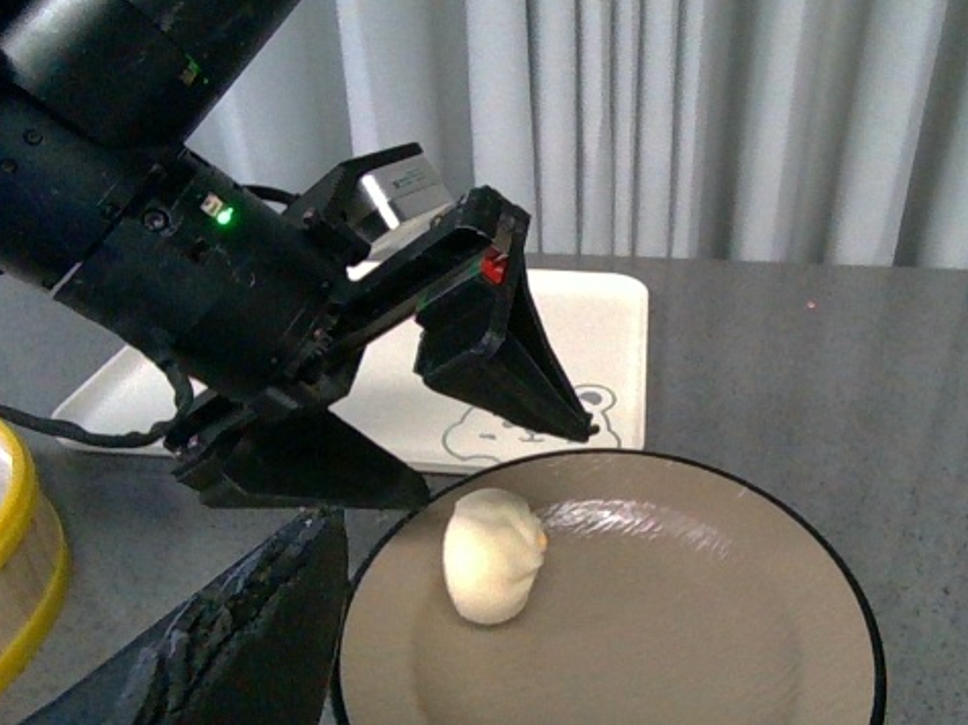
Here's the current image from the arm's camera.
- Do you know how wide the bun is? No need to be exact. Spell it out.
- four centimetres
- Could you estimate how far the bun is from the camera? No need to be exact. Spell it out.
- thirty-five centimetres
- What's the z-distance of the plate from the camera? No need to be exact. Spell it out.
- thirty-four centimetres
- Distance from the plate at (653,685) to the bun at (494,556)? No need to be exact. Spell it out.
- nine centimetres
